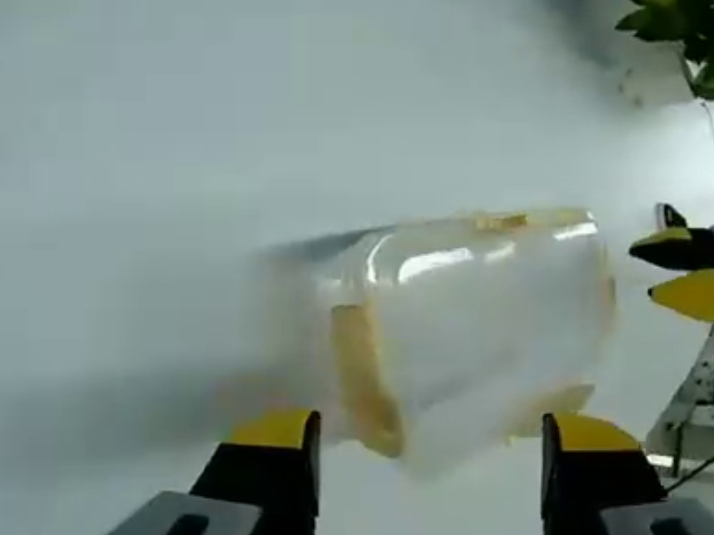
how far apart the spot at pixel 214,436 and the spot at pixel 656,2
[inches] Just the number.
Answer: 21
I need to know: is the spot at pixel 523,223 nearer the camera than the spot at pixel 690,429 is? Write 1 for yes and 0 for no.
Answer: 1
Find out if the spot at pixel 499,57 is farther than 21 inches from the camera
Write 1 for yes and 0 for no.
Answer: 0
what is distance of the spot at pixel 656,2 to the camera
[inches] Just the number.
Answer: 9
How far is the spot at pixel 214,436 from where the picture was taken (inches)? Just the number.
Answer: 7
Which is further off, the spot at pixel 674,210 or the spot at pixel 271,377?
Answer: spot at pixel 674,210
